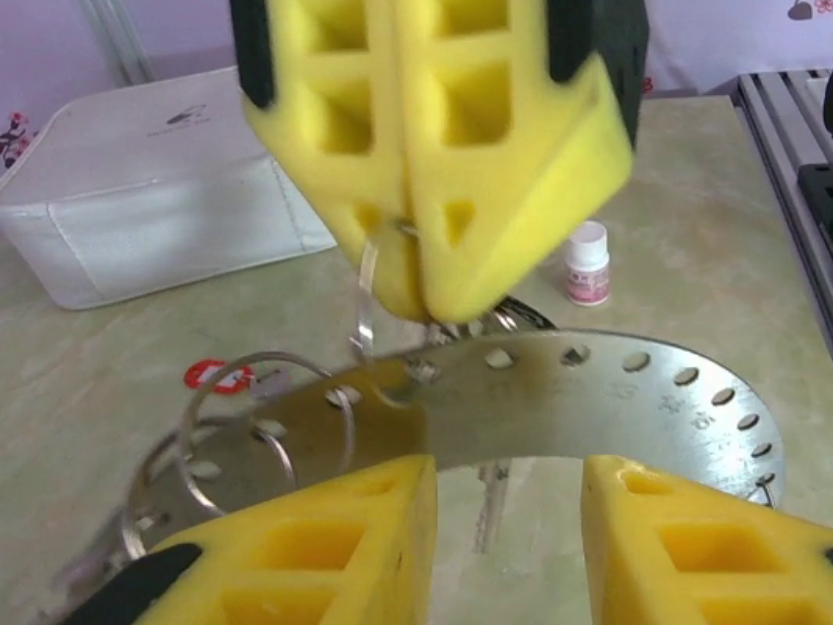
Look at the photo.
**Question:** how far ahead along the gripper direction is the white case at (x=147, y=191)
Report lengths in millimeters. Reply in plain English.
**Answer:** Depth-wise, along the approach, the white case at (x=147, y=191) lies in front of the fingers by 324 millimeters.

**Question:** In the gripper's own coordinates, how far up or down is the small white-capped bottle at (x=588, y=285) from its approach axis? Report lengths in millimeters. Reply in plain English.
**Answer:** The TCP, moving up or down in the gripper's own frame to center on the small white-capped bottle at (x=588, y=285), needs to go 137 millimeters down.

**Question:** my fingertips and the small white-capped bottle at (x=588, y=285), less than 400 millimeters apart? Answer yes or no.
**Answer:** yes

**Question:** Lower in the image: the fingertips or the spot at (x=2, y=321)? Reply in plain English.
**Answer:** The fingertips are lower in the image.

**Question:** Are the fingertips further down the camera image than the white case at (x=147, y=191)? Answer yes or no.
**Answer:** Yes.

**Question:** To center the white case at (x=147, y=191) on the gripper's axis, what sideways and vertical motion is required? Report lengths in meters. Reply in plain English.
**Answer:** Aligning the claw with the white case at (x=147, y=191) in the gripper's frame takes 0.256 meters left and 0.099 meters down.

